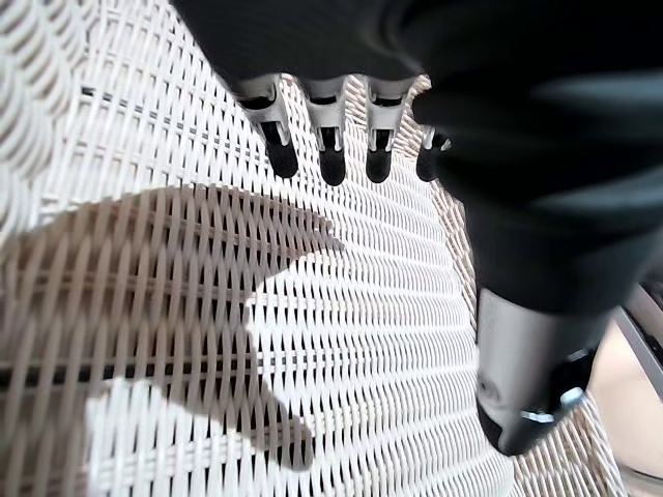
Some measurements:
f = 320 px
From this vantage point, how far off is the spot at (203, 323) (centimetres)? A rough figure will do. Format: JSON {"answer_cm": 13}
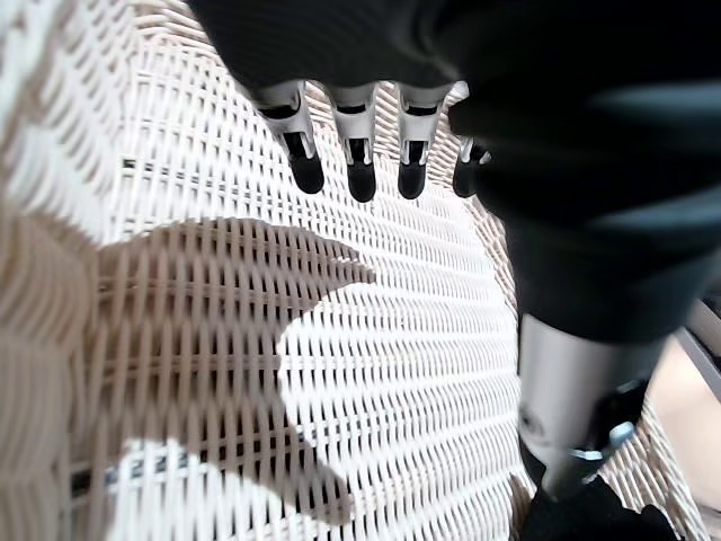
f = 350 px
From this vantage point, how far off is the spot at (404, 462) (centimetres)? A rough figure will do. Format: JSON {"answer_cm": 16}
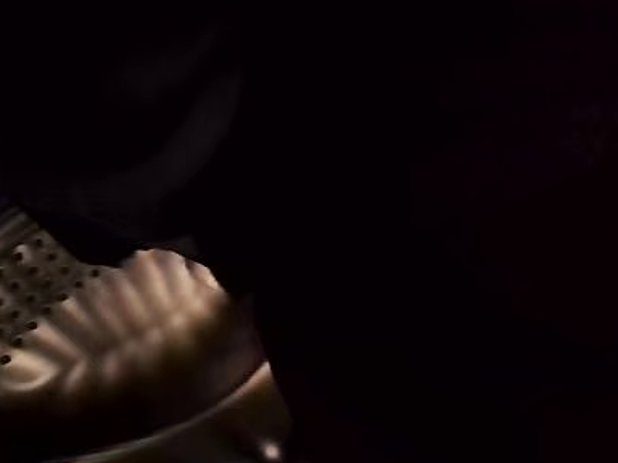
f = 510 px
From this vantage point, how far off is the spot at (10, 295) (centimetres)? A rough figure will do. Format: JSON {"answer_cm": 38}
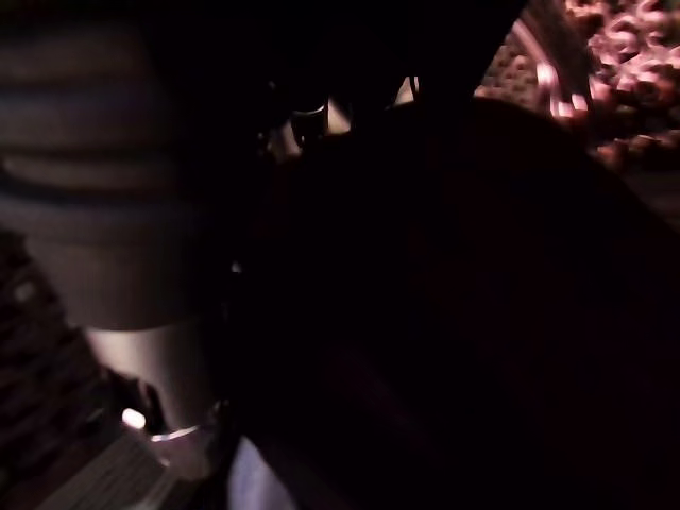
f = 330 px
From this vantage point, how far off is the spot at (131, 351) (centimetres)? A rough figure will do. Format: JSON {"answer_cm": 7}
